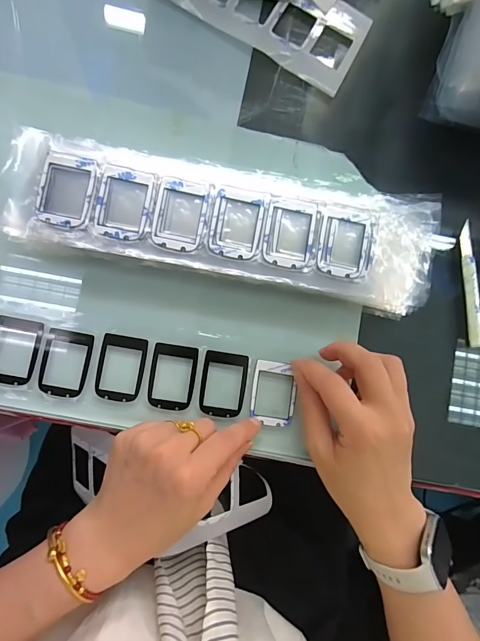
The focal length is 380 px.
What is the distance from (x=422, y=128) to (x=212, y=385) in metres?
0.34

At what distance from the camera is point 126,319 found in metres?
0.30

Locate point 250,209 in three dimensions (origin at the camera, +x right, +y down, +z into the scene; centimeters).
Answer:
(0.7, -8.1, 27.9)

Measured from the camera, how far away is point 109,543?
23.8cm

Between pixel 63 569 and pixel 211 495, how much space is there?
10.5cm

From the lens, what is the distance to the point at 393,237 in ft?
0.96

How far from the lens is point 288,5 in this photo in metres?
0.36

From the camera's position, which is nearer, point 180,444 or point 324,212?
point 180,444

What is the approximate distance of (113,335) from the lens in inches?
11.60

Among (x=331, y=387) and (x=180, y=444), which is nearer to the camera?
(x=180, y=444)

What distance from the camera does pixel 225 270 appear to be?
0.27m

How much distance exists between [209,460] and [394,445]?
12.5 centimetres

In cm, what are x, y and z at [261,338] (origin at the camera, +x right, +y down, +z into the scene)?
(1.7, 1.5, 30.9)

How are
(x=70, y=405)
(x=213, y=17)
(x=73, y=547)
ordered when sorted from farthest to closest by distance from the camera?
(x=213, y=17)
(x=70, y=405)
(x=73, y=547)

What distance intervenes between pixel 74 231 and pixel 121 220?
33 mm

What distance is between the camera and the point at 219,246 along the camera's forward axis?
0.27m

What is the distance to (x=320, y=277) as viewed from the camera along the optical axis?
0.928 ft

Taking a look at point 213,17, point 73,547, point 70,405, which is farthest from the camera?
point 213,17

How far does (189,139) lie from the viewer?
0.33 m

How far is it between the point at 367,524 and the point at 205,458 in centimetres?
13.4

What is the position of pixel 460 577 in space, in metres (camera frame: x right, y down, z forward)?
(0.306, 0.358, 0.537)

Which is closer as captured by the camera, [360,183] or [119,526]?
[119,526]

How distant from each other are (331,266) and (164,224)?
0.12 metres
